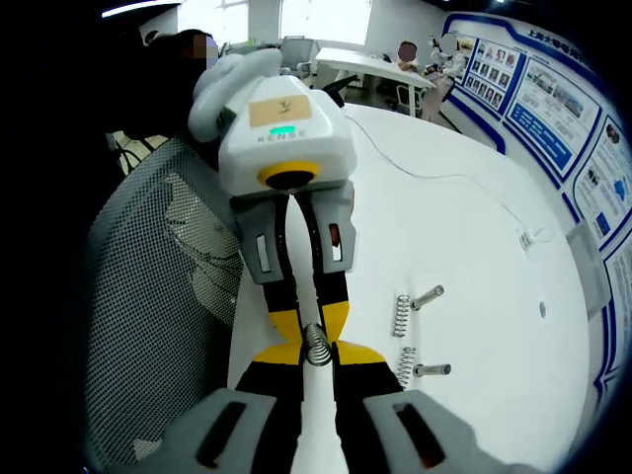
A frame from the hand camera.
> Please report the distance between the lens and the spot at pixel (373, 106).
226.0 cm
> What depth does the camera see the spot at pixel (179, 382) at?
14.4 cm
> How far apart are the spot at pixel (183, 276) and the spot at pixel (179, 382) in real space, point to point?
12.0 cm
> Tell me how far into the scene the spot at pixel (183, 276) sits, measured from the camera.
18.8 cm
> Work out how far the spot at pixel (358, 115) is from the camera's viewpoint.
53.7 cm
